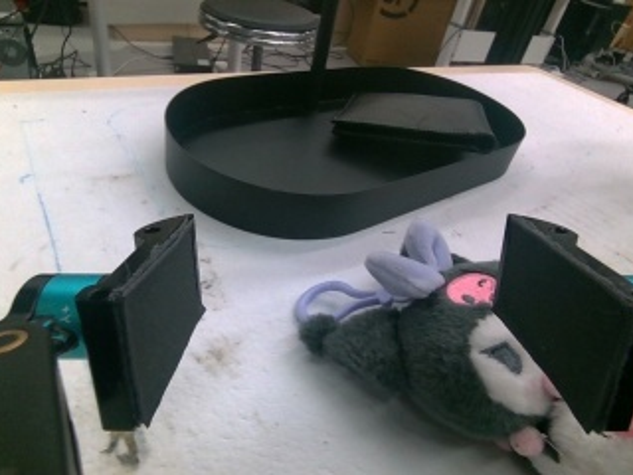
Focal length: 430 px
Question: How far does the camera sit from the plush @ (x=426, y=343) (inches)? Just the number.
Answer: 5.7

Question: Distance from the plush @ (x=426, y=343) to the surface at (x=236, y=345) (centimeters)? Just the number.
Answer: 7.7

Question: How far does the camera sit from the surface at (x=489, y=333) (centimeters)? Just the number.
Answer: 14.1

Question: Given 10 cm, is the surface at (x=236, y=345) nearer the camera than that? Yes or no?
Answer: no

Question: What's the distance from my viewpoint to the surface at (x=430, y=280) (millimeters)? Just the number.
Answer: 156

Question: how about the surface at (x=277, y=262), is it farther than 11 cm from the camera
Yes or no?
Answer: yes

